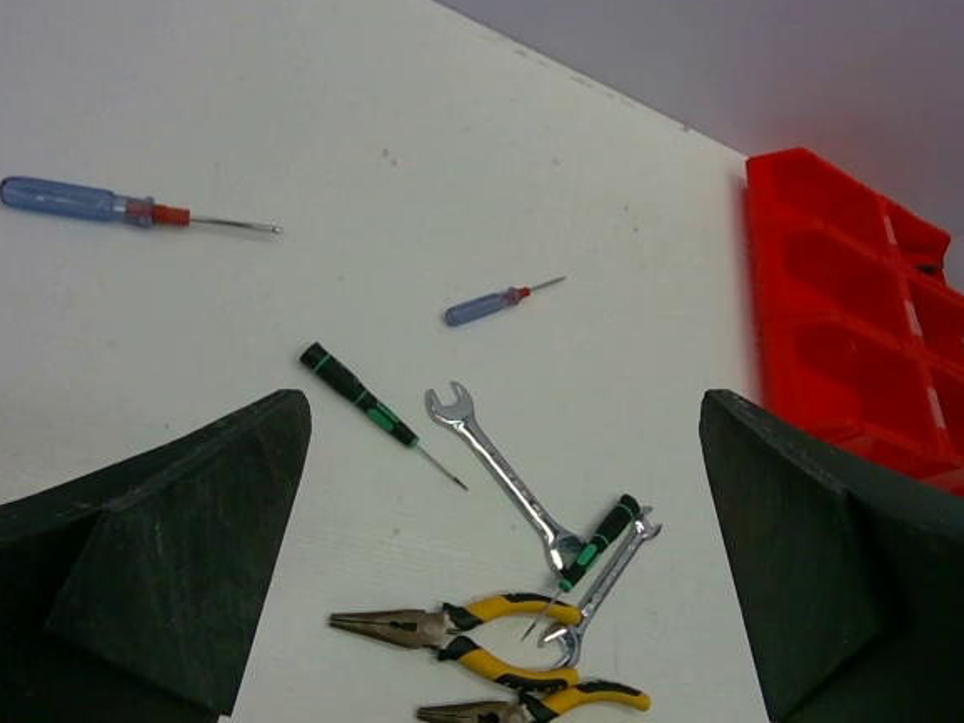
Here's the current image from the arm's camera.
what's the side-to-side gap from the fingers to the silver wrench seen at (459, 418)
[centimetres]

From here, 4.5 centimetres left.

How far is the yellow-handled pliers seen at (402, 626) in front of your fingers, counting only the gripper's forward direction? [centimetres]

That'd be 2.8 centimetres.

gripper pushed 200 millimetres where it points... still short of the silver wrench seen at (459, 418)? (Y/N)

N.

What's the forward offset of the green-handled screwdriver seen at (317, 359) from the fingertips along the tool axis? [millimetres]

I'd say 179 millimetres.

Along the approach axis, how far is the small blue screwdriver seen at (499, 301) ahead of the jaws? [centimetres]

Around 27.8 centimetres forward.

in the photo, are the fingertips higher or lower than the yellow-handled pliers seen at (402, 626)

The fingertips are higher in the photo.

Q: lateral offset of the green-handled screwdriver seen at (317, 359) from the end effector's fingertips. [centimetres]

13.5 centimetres left or so.

